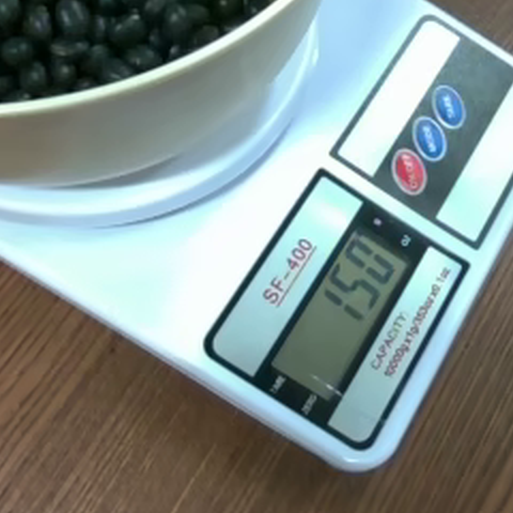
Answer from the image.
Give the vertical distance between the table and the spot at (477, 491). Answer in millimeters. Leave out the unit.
0

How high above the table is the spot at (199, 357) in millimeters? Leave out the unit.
22

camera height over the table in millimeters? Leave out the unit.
217

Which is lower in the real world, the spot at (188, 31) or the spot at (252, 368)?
spot at (252, 368)

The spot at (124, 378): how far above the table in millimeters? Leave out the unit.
0

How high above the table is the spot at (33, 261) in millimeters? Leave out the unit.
19

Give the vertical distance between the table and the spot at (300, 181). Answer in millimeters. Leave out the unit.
23

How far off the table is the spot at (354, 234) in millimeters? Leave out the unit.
21

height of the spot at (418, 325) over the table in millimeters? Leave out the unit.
17

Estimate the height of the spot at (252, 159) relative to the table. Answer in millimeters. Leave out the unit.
29

